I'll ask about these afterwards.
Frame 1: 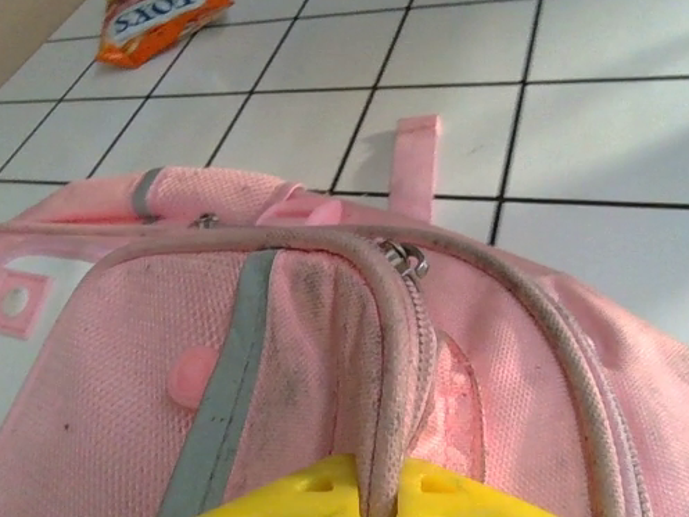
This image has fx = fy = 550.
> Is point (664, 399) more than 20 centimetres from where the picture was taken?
No
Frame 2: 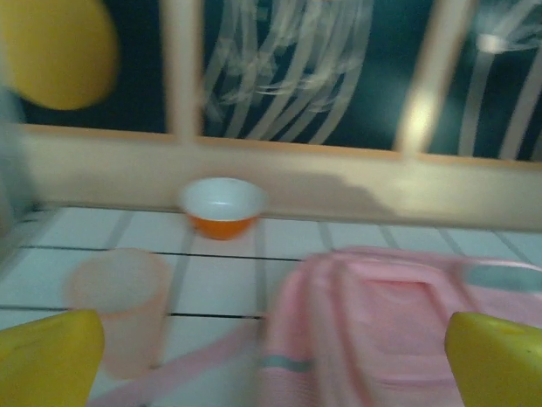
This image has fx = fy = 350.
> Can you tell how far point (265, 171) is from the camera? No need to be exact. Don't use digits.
Fifty-five centimetres
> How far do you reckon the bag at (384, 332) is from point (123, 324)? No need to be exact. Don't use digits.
Twenty centimetres
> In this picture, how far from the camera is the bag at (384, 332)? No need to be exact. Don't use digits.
Twenty-eight centimetres
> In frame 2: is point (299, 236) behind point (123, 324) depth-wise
Yes
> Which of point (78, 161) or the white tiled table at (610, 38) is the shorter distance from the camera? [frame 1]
The white tiled table at (610, 38)
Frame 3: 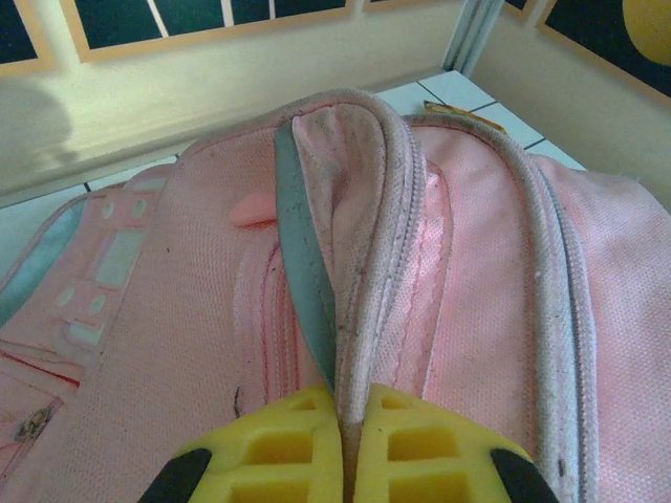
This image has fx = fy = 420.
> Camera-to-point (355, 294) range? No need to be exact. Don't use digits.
Nine centimetres
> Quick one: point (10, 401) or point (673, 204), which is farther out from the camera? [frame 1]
Point (673, 204)
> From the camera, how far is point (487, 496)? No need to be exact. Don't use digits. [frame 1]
Seven centimetres
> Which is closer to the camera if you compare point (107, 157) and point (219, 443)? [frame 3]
Point (219, 443)
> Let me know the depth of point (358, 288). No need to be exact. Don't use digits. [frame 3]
Nine centimetres
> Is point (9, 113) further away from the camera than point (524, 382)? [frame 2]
Yes
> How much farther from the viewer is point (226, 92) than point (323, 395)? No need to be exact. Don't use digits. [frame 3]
Forty-two centimetres
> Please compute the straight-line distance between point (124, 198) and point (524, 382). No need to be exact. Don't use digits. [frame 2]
Fifty-seven centimetres
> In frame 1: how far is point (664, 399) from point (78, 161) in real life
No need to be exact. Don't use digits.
Forty-three centimetres
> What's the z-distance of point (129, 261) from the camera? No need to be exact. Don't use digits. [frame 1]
Seventeen centimetres
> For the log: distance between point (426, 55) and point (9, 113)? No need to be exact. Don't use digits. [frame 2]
Fifty-nine centimetres
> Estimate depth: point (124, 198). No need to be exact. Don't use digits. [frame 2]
Fifty-five centimetres
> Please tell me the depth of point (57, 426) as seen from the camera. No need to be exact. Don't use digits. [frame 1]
Fourteen centimetres
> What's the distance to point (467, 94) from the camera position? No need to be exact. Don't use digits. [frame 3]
Sixty-six centimetres
